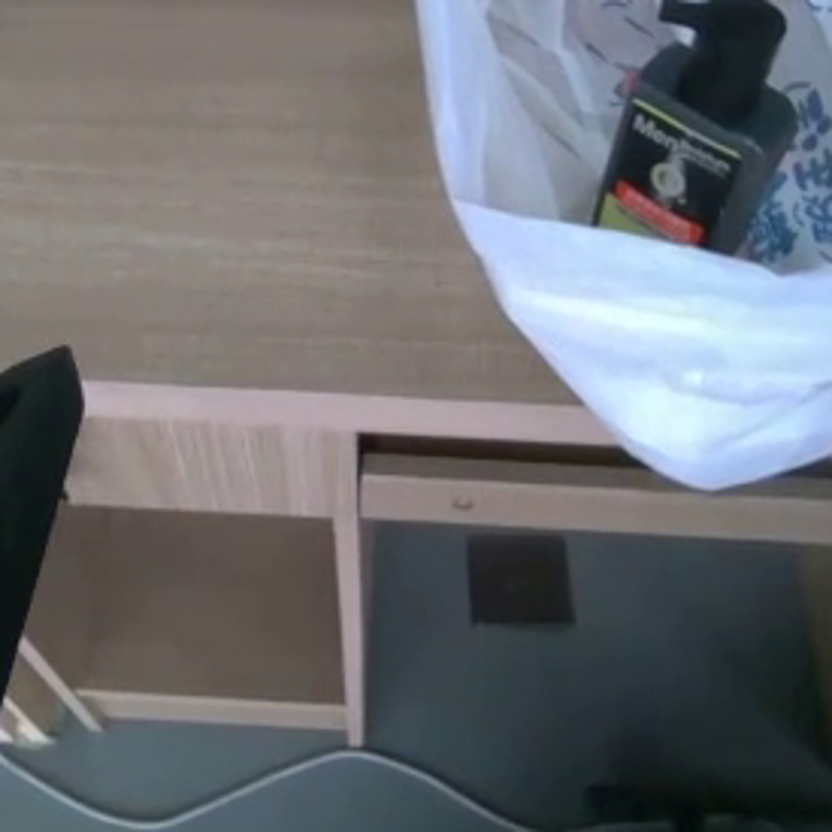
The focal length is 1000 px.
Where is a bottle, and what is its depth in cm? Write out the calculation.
Pixel: (709, 125)
Opposite edges: (631, 96), (787, 146)
Size in the image = sqrt((787 - 631)^2 + (146 - 96)^2) = 164 px
Actual size: about 6.2 cm
Depth = focal length * actual size / size in the image = 1000 * 6.2 / 164 = 37.8 cm
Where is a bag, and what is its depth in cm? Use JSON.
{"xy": [703, 343], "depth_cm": 35.8}
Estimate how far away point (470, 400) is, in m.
0.42
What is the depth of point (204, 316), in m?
0.44
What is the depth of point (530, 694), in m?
1.07
